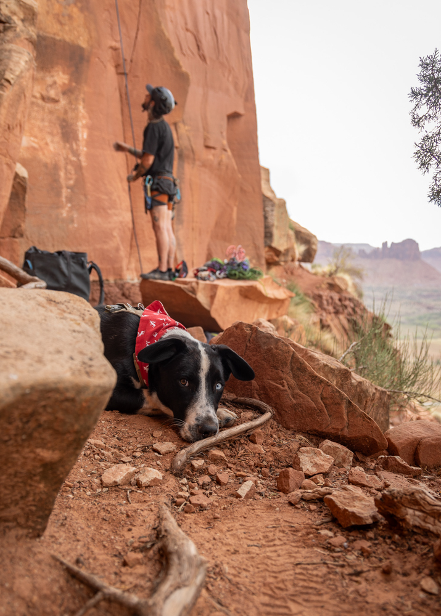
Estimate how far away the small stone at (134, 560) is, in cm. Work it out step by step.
Endpoints: (123, 559), (142, 559)
True span: about 6.6 cm
Span in the image = 142 - 123 = 19 px
Focal length: about 430 px
Distance = focal length * true span / span in the image = 430 * 6.6 / 19 = 149.4 cm
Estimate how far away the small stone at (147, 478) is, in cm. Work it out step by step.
Endpoints: (135, 477), (162, 477)
True span: about 13.6 cm
Span in the image = 162 - 135 = 27 px
Distance = focal length * true span / span in the image = 430 * 13.6 / 27 = 216.6 cm
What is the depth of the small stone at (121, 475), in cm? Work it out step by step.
Endpoints: (101, 476), (135, 472)
True span: about 17.3 cm
Span in the image = sqrt((135 - 101)^2 + (476 - 472)^2) = 34 px
Distance = focal length * true span / span in the image = 430 * 17.3 / 34 = 218.8 cm
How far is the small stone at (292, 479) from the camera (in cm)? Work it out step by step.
Endpoints: (277, 479), (304, 479)
True span: about 14.9 cm
Span in the image = 304 - 277 = 27 px
Distance = focal length * true span / span in the image = 430 * 14.9 / 27 = 237.3 cm
